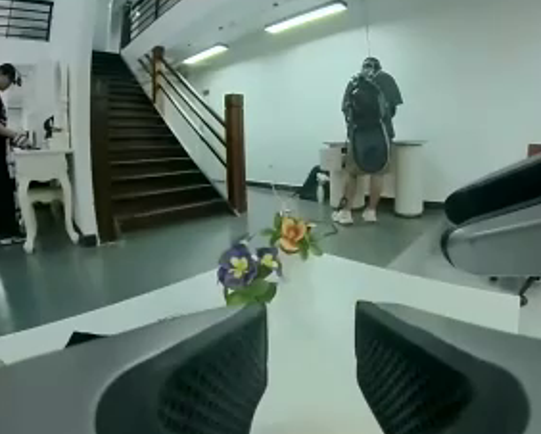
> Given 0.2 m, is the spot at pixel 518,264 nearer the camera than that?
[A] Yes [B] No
A
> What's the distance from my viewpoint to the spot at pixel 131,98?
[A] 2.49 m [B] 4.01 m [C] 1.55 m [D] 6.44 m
B
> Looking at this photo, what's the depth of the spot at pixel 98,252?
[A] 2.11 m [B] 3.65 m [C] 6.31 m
A
